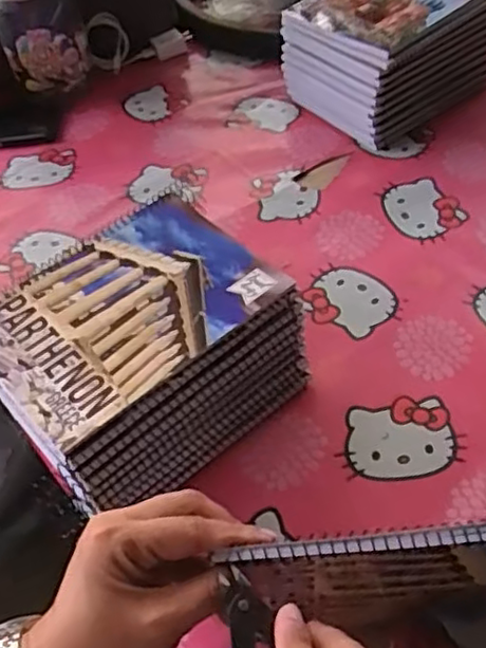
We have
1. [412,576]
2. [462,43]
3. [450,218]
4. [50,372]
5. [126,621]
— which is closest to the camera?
[126,621]

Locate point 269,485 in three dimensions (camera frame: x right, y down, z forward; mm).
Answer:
(20, 120, 508)

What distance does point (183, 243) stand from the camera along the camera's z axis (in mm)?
529

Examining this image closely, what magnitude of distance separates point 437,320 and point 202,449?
23.5 cm

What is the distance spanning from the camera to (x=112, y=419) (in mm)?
430

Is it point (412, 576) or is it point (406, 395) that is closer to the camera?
point (412, 576)

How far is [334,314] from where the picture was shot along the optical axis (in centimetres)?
61.0

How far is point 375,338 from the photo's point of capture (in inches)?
23.13

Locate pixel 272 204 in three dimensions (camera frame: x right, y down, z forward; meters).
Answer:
(0.030, -0.123, 0.705)

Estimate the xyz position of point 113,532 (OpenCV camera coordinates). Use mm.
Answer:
(-61, 98, 325)

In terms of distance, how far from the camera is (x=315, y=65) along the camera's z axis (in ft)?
2.463

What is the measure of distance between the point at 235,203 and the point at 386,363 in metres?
0.248

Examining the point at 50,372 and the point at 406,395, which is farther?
the point at 406,395

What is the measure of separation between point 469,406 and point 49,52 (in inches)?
24.53

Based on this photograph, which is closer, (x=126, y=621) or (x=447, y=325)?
(x=126, y=621)

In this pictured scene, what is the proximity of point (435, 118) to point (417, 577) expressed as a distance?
0.567m

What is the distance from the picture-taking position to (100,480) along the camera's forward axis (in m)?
0.443

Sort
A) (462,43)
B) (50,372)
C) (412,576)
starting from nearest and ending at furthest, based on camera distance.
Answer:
(412,576), (50,372), (462,43)

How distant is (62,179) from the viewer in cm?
77.2

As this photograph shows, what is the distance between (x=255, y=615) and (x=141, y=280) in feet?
0.865

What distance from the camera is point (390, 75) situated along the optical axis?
68.9 cm

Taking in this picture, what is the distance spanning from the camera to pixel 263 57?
2.890 ft

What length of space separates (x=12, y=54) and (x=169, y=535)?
2.235 ft
